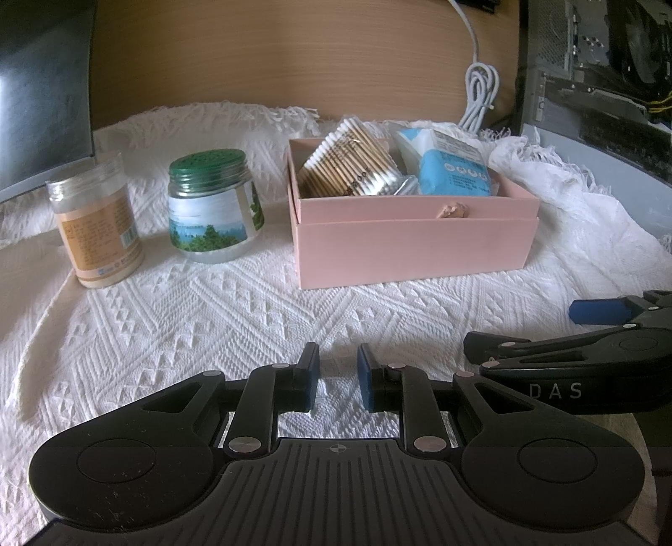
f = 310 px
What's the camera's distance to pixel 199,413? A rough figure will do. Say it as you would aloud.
seven centimetres
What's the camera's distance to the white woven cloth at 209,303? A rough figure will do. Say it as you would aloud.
twenty-two centimetres
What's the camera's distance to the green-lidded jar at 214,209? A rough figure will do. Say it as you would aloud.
twenty-three centimetres
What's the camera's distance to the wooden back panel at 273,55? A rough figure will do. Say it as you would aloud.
thirty-four centimetres
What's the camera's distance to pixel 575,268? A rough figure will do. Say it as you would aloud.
twenty-six centimetres
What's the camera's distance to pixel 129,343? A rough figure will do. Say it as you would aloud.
nineteen centimetres
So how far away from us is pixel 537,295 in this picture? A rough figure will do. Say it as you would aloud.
twenty-three centimetres
